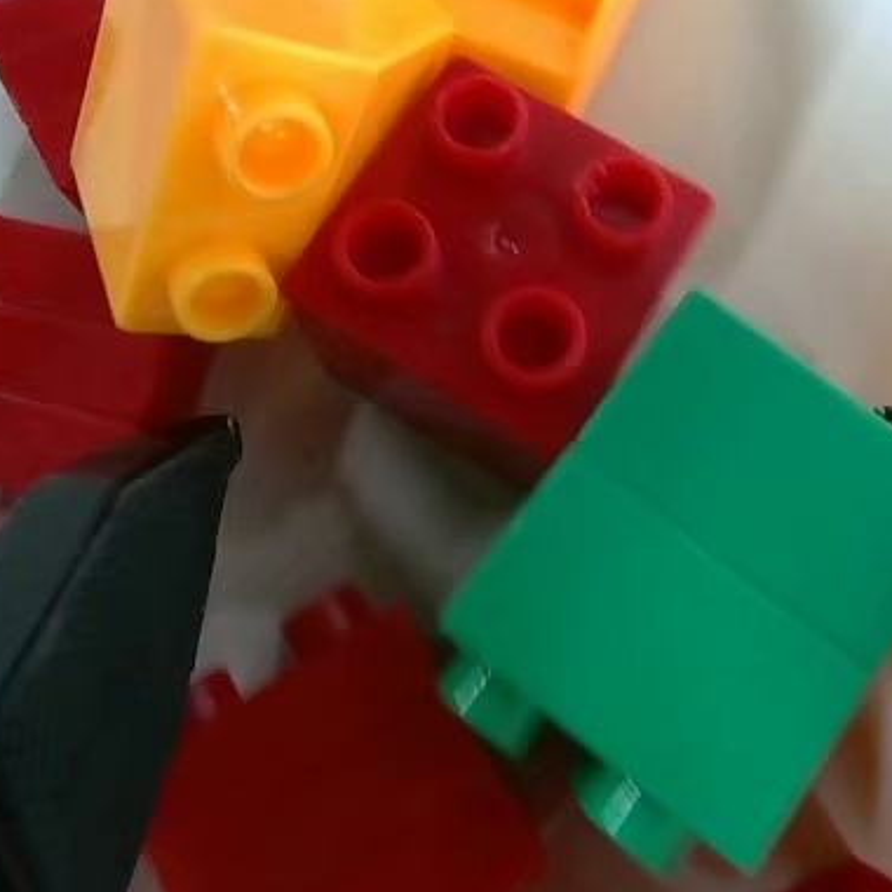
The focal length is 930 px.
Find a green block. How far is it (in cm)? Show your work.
Pixel: (714, 566)
Edges: (590, 753), (846, 394)
Apparent size = √((846 - 590)² + (753 - 394)²) = 441 px
Physical size ≈ 3.9 cm
Distance from the camera = focal length × physical size / apparent size = 930 × 3.9 / 441 = 8.2 cm
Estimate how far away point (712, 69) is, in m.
0.121
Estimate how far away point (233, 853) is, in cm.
8.4
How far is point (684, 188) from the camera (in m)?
0.089
